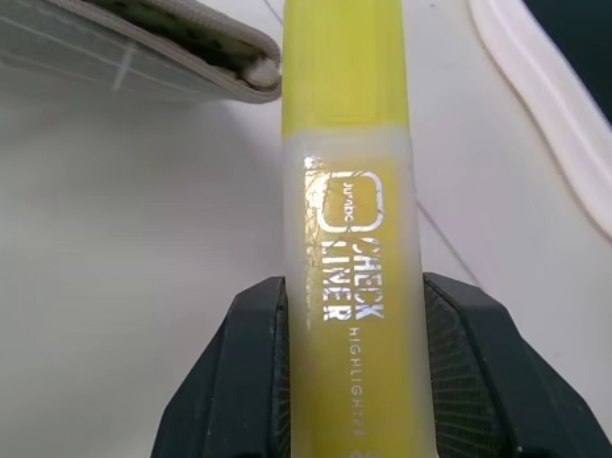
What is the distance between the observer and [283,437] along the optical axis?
65mm

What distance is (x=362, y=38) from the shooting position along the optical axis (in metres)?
0.102

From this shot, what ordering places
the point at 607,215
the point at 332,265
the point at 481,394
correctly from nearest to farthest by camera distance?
the point at 481,394 < the point at 332,265 < the point at 607,215

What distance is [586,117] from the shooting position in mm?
304

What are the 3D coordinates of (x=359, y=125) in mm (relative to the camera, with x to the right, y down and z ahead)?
(10, -19, 95)

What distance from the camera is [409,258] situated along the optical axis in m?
0.087

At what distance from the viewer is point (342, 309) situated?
0.085 m

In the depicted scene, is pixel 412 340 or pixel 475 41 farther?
pixel 475 41

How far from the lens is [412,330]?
0.083m

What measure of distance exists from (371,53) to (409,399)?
0.064 meters

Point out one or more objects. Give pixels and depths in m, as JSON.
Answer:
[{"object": "highlighter", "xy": [348, 287], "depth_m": 0.086}]

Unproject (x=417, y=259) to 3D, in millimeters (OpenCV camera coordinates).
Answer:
(19, 5, 89)

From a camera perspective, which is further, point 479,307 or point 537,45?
point 537,45

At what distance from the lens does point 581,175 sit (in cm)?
30.8

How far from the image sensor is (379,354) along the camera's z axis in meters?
0.082

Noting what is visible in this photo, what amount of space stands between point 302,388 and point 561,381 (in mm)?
38

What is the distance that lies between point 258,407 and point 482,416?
2.7cm

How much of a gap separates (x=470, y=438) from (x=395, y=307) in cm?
2.4
